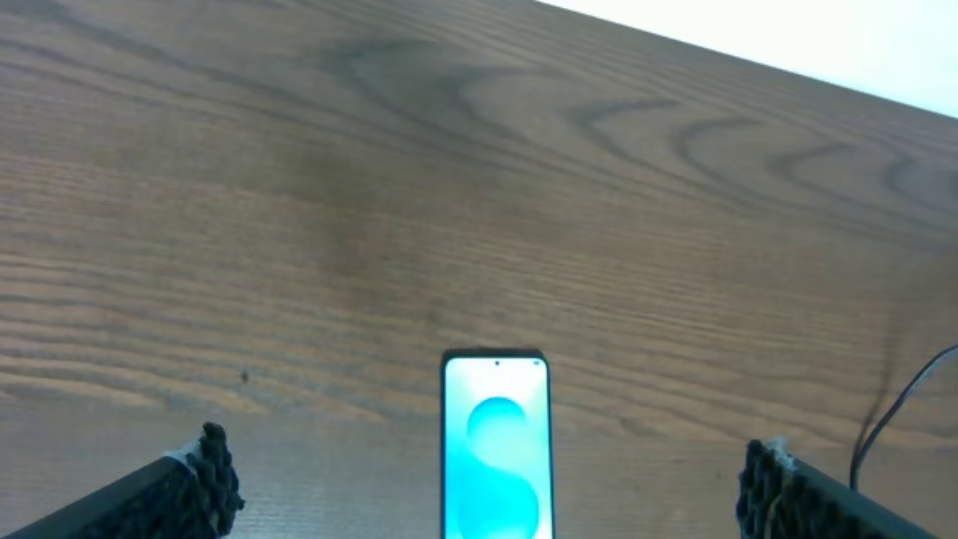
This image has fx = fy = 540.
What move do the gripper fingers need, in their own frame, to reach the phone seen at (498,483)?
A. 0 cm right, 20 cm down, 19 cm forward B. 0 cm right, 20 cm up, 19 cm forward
A
